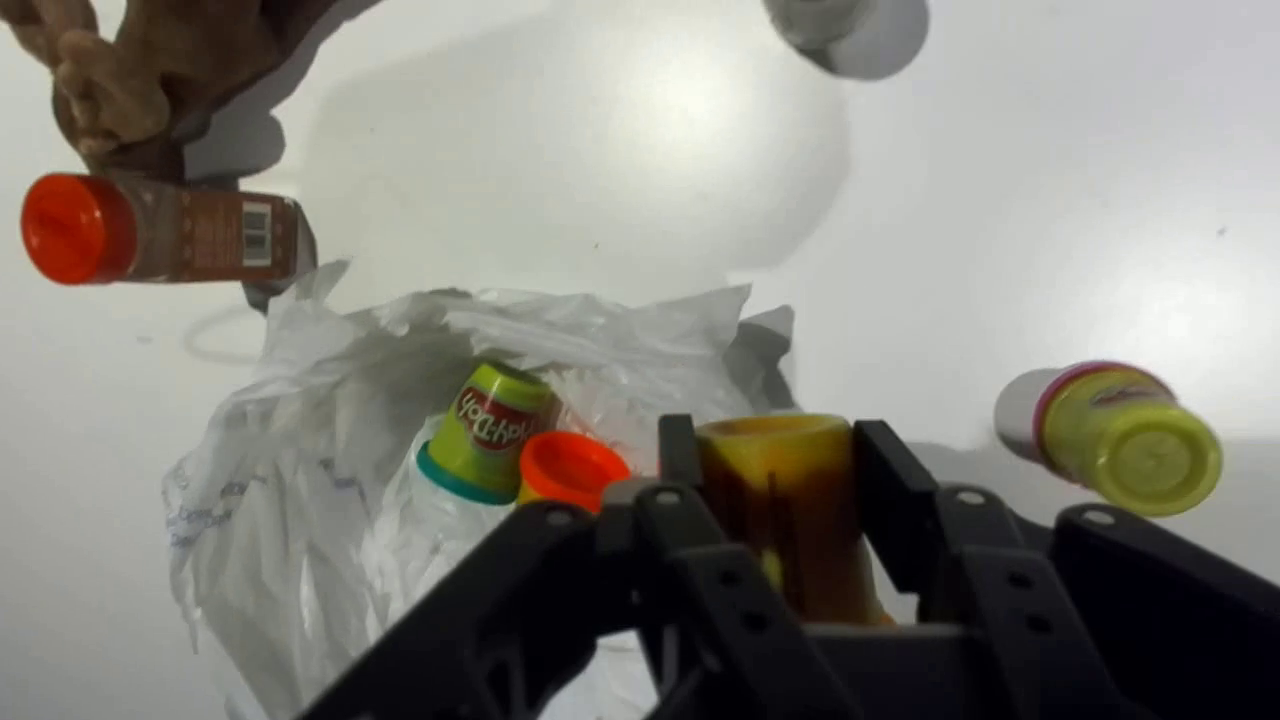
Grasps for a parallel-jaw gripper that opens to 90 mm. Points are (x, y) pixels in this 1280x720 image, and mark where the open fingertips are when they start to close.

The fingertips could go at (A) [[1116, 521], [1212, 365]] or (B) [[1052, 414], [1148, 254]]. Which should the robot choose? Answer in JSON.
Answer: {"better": "A", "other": "finger_hits_object"}

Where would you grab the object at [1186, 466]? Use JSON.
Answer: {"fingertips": [[1040, 528], [1211, 341]]}

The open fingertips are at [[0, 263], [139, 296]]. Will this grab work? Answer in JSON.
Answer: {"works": false, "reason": "finger_hits_object"}

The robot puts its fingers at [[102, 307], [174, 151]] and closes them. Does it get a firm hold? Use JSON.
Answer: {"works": true}

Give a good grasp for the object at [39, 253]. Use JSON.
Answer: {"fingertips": [[119, 132], [144, 326]]}

